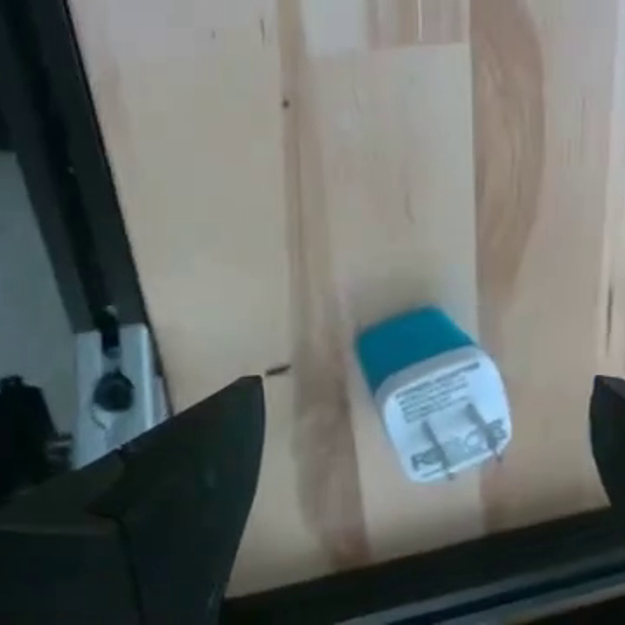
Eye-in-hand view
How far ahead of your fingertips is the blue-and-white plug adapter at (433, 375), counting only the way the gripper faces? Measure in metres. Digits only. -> 0.032
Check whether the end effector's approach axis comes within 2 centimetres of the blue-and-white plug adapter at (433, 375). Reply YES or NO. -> YES
